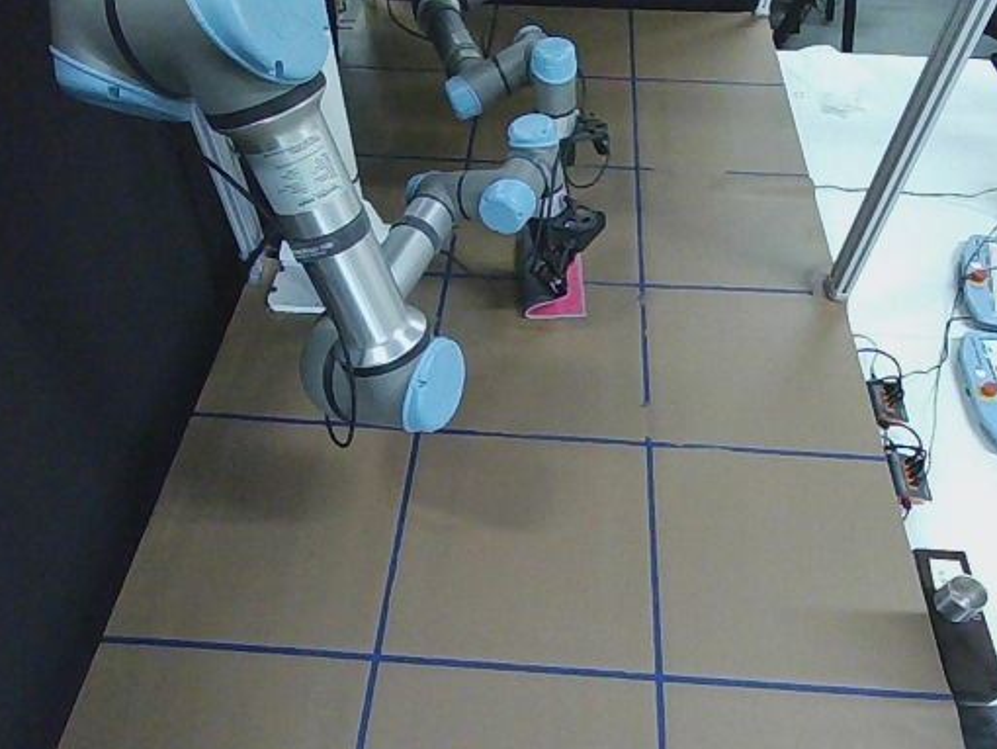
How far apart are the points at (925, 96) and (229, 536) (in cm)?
127.2
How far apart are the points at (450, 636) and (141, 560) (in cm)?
49.7
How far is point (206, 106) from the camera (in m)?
0.632
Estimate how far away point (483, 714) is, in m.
0.976
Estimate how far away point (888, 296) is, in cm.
159.4
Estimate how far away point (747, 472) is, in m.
1.204
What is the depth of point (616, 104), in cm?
186.3
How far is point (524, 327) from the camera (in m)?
1.394
